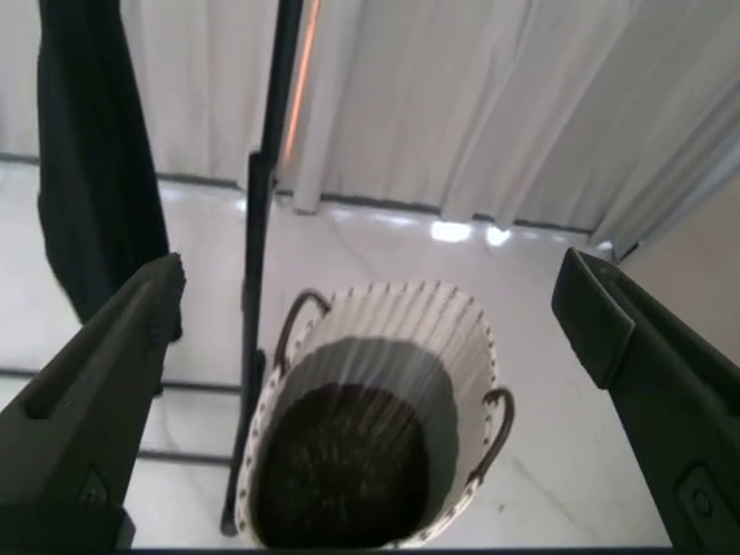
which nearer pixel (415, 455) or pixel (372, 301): pixel (372, 301)
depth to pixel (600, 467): 125.8 cm
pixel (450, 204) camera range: 164.3 cm
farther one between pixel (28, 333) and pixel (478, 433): pixel (28, 333)
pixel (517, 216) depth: 174.1 cm
